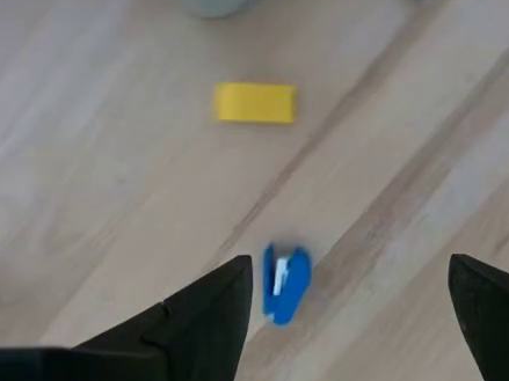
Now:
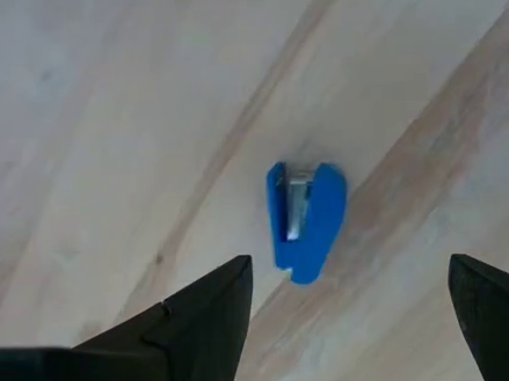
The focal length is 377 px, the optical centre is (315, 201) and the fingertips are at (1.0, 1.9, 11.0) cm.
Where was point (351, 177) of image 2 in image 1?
[314, 256]
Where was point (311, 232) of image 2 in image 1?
[288, 288]
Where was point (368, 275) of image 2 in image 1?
[322, 321]
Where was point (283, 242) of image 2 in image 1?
[270, 296]
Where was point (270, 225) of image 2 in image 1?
[263, 283]
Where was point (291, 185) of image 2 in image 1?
[278, 259]
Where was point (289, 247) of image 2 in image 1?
[273, 298]
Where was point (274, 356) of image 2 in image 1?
out of view
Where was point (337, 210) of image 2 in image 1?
[306, 275]
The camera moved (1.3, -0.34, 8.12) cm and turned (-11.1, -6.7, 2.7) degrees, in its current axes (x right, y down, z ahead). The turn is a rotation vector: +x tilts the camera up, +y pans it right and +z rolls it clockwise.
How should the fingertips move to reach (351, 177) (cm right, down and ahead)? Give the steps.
Match in image 1: (314, 256)
Lens distortion: small
Without the rotation = (314, 256) rotated by (11.1, 6.7, -2.7) degrees = (359, 182)
Disparity in x = 359 - 351 = 8 px, too small to triangulate
Depth ≈ 13.6 cm
Right of the camera = (x - centre x) · depth / focal length = (351 - 315) · 13.6 / 377 = 1.3 cm
Down from the camera = (y - centre y) · depth / focal length = (177 - 201) · 13.6 / 377 = -0.9 cm
Offset = (right, down, depth) - fingertips = (1.3, -0.9, 13.6) - (1.0, 1.9, 11.0) = (0.3, -2.8, 2.6) cm
Would the fingertips close on that exact spot? no
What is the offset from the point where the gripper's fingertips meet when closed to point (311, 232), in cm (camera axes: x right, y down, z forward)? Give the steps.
Match in image 1: (288, 288)
Lens distortion: small
Without the rotation = (288, 288) rotated by (11.1, 6.7, -2.7) degrees = (335, 213)
Disparity in x = 335 - 311 = 24 px
Pixels from centre = 335 - 315 = 20 px
Depth = (focal length · move right - pixels from centre · move ahead) / disparity = (377 · 1.3 - 20 · 8.12) / 24 = (490.1 - 162.4) / 24 = 327.7 / 24 = 13.7 cm
Right of the camera = (x - centre x) · depth / focal length = (311 - 315) · 13.7 / 377 = -0.1 cm
Down from the camera = (y - centre y) · depth / focal length = (232 - 201) · 13.7 / 377 = 1.1 cm
Offset = (right, down, depth) - fingertips = (-0.1, 1.1, 13.7) - (1.0, 1.9, 11.0) = (-1.1, -0.8, 2.7) cm
Would the fingertips close on that exact spot? no
